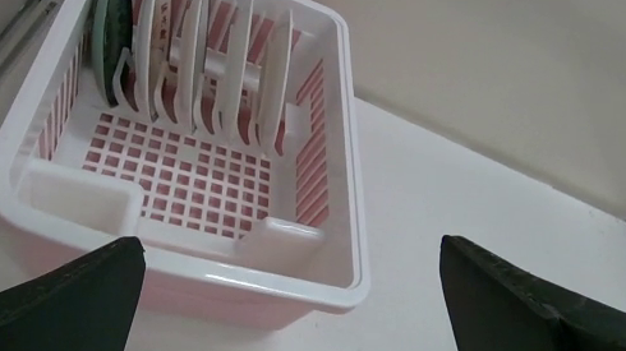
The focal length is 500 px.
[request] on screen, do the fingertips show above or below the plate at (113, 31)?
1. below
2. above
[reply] 1
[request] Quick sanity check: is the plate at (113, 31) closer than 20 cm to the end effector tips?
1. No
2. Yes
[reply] 1
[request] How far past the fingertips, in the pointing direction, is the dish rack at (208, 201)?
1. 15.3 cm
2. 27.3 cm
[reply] 2
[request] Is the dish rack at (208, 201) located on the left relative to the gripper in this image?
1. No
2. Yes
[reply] 2
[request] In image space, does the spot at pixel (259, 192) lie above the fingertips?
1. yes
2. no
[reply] 1
